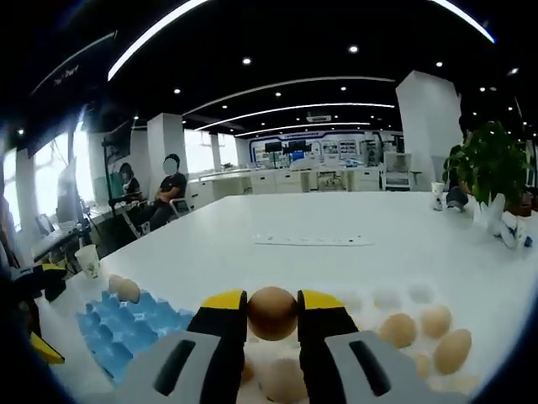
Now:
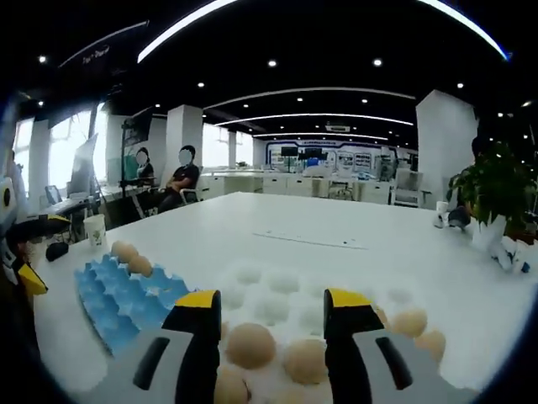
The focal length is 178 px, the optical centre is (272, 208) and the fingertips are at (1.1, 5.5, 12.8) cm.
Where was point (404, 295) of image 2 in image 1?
[425, 293]
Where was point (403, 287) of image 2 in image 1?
[420, 283]
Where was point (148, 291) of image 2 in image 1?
[158, 331]
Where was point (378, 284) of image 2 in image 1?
[395, 284]
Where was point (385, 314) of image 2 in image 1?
[410, 317]
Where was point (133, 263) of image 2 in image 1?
[135, 300]
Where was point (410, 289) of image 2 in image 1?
[428, 285]
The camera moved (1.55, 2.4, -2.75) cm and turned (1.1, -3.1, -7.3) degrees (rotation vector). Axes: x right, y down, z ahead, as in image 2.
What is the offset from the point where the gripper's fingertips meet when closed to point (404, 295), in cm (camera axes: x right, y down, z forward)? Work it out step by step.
Same point in image 1: (425, 293)
Lens distortion: too large to triangulate
Estimated depth ~ 16.4 cm
Right of the camera ~ 17.3 cm
Down from the camera ~ 11.2 cm
Offset = (right, down, depth) - fingertips = (17.3, 11.2, 16.4) - (1.1, 5.5, 12.8) = (16.2, 5.7, 3.6) cm
Would the fingertips close on that exact spot? no
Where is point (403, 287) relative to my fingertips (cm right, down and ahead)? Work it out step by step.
Same point in image 1: (420, 283)
Lens distortion: too large to triangulate
Estimated depth ~ 18.1 cm
Right of the camera ~ 18.5 cm
Down from the camera ~ 11.0 cm
Offset = (right, down, depth) - fingertips = (18.5, 11.0, 18.1) - (1.1, 5.5, 12.8) = (17.4, 5.5, 5.3) cm
Would the fingertips close on that exact spot? no
